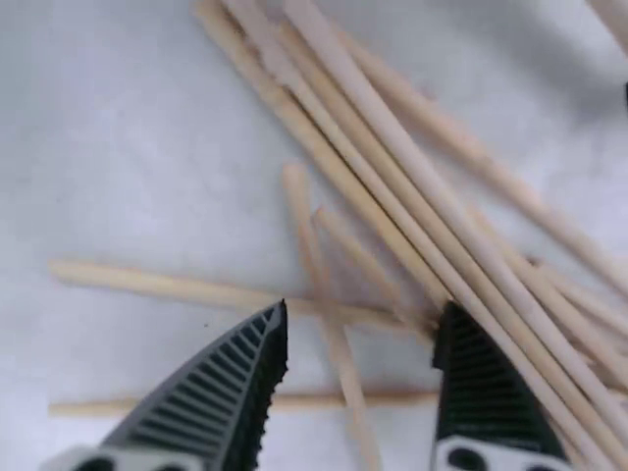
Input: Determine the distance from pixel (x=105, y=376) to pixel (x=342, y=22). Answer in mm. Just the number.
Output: 125
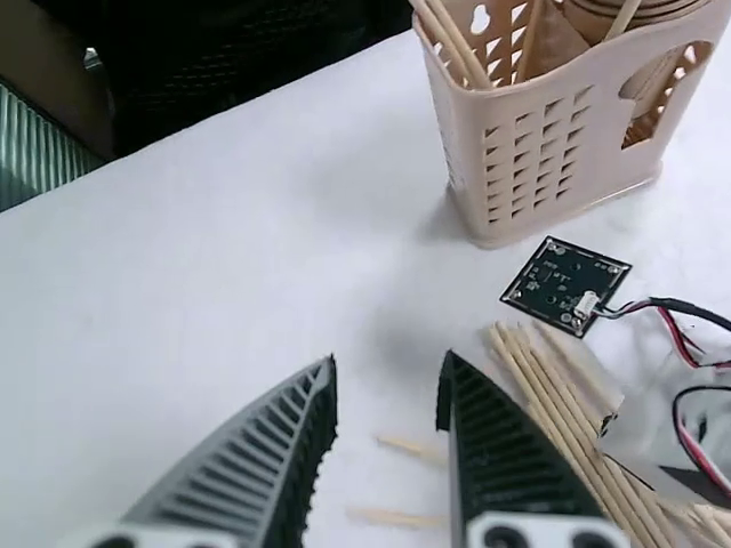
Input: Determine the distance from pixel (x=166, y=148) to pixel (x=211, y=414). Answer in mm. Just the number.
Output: 244
